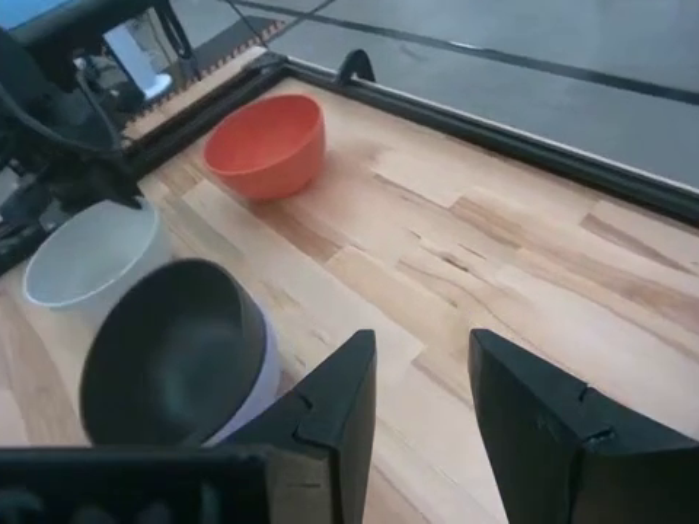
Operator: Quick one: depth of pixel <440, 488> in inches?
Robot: 12.6 in
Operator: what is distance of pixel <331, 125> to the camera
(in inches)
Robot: 25.7 in
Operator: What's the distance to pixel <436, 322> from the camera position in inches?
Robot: 15.9 in
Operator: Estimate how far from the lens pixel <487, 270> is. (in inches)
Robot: 16.6 in
